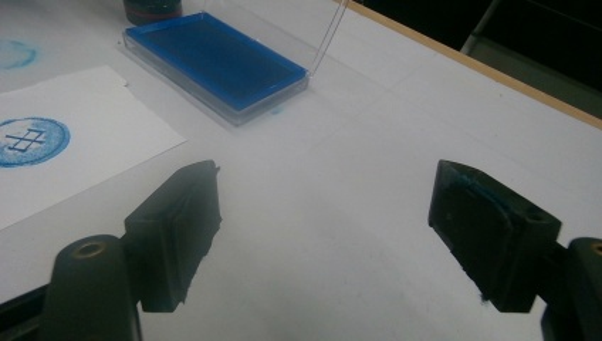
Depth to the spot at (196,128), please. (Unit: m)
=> 0.214 m
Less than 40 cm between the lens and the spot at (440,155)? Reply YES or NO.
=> YES
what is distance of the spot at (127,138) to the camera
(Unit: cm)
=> 19.5 cm
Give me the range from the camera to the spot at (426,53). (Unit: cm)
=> 38.7 cm
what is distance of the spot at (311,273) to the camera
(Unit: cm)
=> 15.9 cm
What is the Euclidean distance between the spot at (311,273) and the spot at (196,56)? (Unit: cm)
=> 19.5 cm
